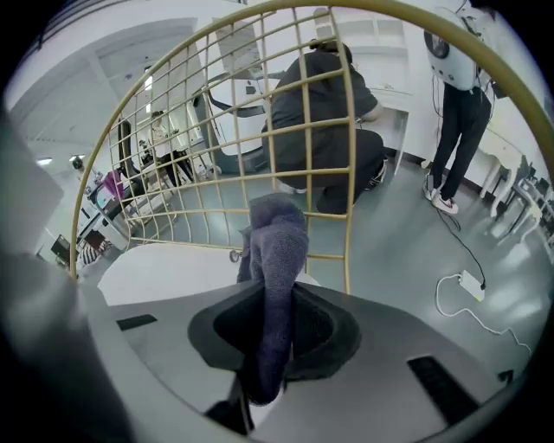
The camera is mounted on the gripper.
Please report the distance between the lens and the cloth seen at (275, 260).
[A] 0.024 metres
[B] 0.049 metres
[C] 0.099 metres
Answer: C
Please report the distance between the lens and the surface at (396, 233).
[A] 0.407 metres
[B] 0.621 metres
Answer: B
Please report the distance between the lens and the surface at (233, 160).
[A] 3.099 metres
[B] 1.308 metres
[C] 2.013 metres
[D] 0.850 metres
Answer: B
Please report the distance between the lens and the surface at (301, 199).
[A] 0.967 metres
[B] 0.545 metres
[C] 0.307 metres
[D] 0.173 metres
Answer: A
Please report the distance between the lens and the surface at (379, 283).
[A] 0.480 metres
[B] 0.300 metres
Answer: A
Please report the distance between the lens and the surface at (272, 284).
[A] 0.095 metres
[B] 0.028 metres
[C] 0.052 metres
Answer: A
